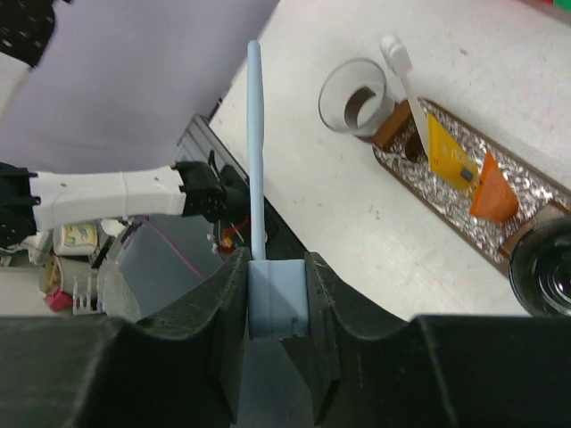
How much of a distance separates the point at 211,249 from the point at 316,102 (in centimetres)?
35.0

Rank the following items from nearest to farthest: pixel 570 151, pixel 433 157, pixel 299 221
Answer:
pixel 433 157 → pixel 570 151 → pixel 299 221

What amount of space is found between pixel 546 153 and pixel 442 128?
0.582ft

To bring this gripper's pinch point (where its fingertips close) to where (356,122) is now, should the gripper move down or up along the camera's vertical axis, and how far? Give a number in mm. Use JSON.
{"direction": "up", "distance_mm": 133}

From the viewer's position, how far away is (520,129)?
0.389 m

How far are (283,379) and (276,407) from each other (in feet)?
0.158

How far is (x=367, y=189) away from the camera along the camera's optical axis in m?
0.505

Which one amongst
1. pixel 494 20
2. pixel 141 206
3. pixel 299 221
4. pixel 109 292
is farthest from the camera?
pixel 109 292

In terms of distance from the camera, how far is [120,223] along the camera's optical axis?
3.110ft

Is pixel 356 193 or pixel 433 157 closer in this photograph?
pixel 433 157

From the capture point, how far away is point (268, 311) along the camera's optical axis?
12.1cm

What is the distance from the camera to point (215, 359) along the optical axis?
0.067 meters

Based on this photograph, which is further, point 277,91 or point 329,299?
point 277,91

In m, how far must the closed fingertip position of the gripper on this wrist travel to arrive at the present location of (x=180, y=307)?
0.069

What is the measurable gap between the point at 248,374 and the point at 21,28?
21.86 inches

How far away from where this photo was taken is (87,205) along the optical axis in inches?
18.36

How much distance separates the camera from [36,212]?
16.82 inches

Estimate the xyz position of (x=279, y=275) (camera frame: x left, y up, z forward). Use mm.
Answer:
(1, -22, 127)

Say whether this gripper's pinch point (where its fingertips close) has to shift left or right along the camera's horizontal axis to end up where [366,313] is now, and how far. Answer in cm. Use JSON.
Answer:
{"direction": "right", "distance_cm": 2.2}

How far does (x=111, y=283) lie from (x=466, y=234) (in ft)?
2.972

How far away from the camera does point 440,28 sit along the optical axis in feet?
1.535

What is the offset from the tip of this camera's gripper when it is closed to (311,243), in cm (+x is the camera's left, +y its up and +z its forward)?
(-4.7, -3.0, 40.5)

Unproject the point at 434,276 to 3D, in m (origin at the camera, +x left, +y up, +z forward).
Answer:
(-0.184, -0.078, 0.427)

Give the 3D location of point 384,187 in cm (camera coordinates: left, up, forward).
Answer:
(-14.0, 3.5, 48.9)

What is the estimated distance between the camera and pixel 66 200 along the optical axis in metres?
0.446

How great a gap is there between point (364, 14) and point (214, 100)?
1.303 feet

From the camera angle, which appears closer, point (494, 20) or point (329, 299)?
point (329, 299)
